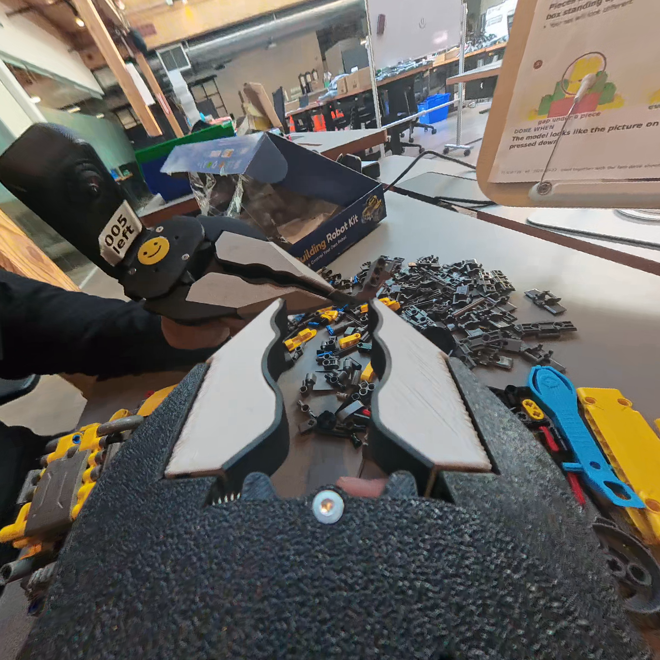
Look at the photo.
**How far is the yellow beam seen at (628, 439) from me, looking through this camera?
A: 15.4 cm B: 99.3 cm C: 53.3 cm D: 28.6 cm**
A

**How far is the instruction board seen at (571, 107) from me, looking through this camera?
A: 12.5 cm B: 25.6 cm C: 52.3 cm D: 6.1 cm**
B

**How far is the open dark blue box seen at (321, 214) from me, looking through this camera?
A: 41.7 cm B: 25.5 cm**
A

**How far is the spot at (449, 6) from me, looking through this camera?
A: 156.8 cm B: 236.5 cm**
B

**How far is the spot at (594, 225) from me, looking through this camera?
A: 102.0 cm B: 47.4 cm C: 32.3 cm D: 69.5 cm**
C

**How far is the spot at (113, 407) from me, looking through this camera?
A: 15.0 cm B: 21.7 cm C: 31.3 cm**
C

